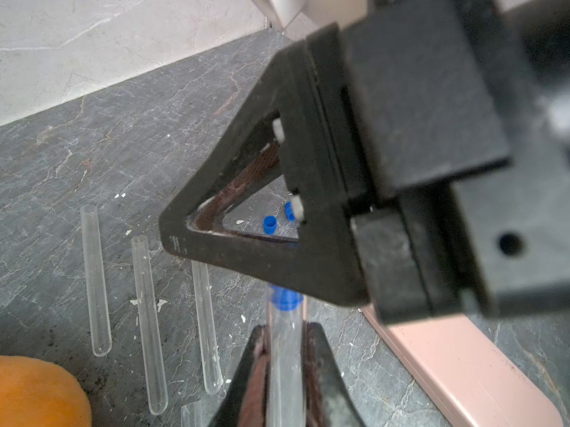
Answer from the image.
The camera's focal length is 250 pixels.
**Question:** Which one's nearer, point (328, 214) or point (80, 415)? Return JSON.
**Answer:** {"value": "point (328, 214)"}

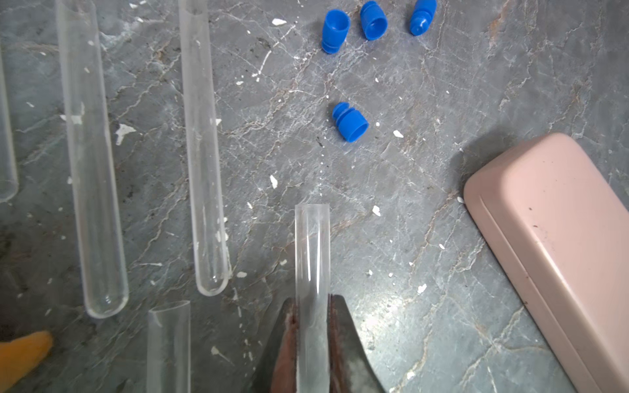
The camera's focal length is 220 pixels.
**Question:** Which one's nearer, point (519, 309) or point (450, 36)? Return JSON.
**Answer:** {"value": "point (519, 309)"}

